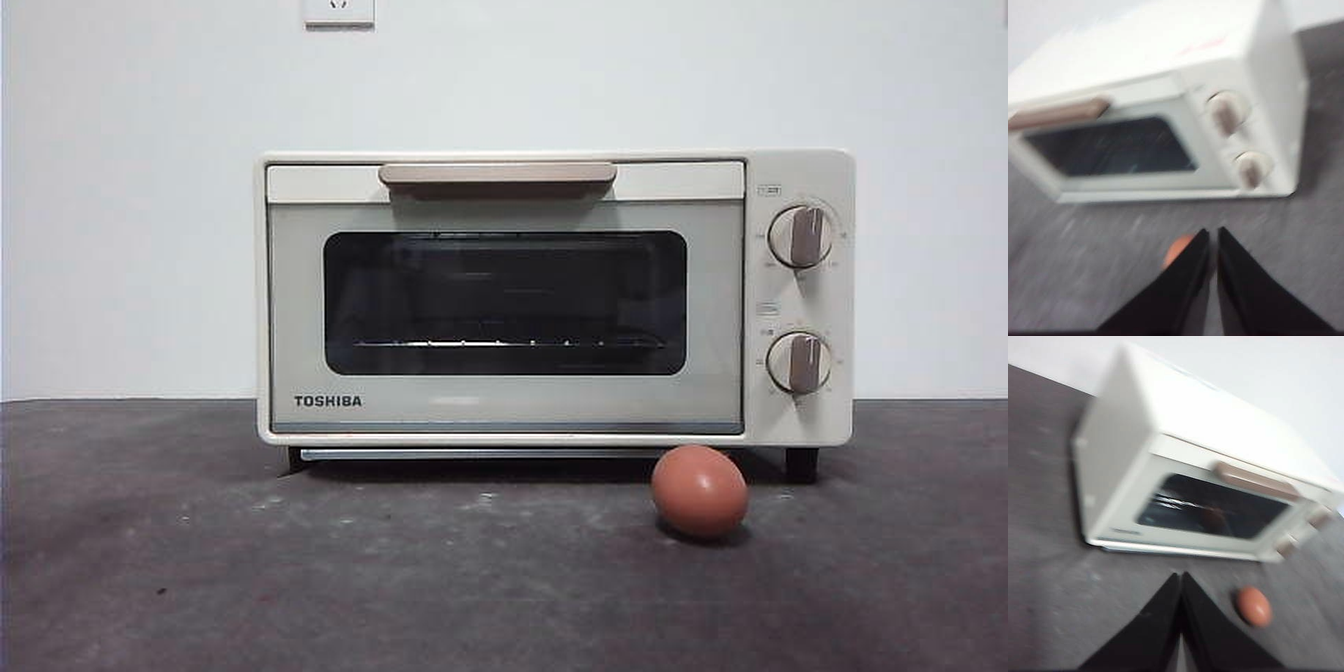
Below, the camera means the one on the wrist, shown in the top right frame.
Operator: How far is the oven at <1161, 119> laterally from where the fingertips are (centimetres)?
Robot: left by 5.0 centimetres
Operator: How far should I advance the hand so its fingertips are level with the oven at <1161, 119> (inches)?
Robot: ~8.8 inches
